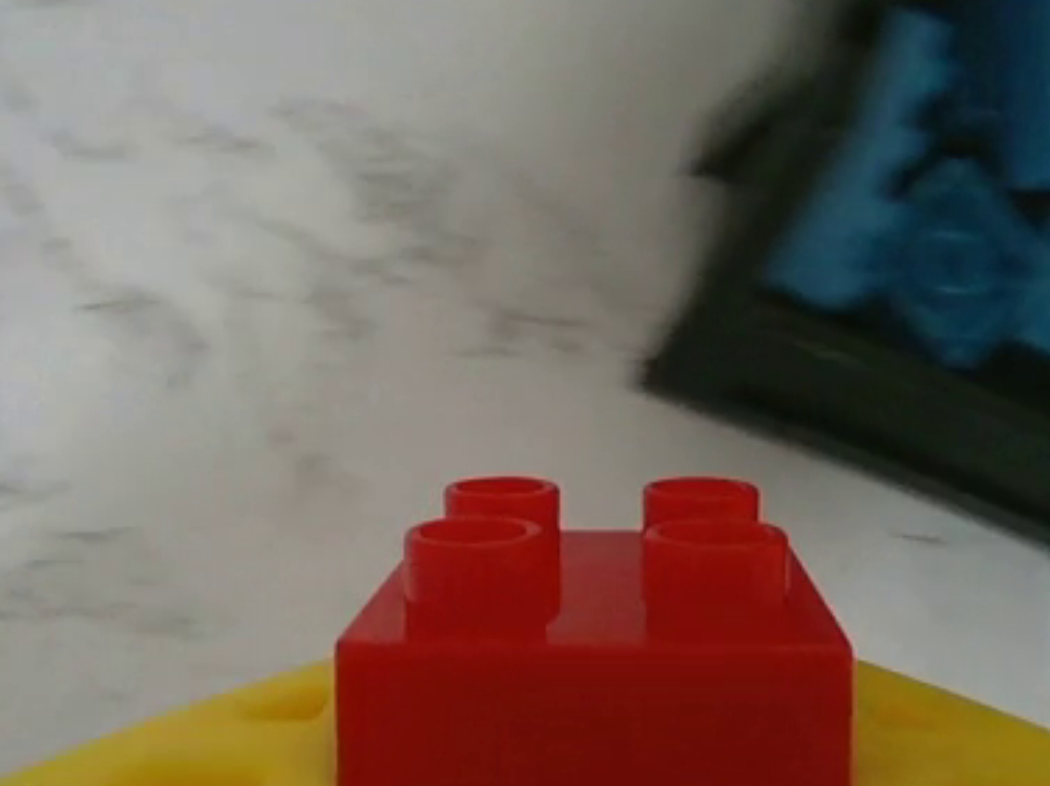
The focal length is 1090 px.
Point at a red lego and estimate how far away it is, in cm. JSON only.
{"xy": [594, 723], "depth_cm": 6.7}
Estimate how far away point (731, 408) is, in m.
0.20
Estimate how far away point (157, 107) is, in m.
0.22
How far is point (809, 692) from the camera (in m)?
0.07
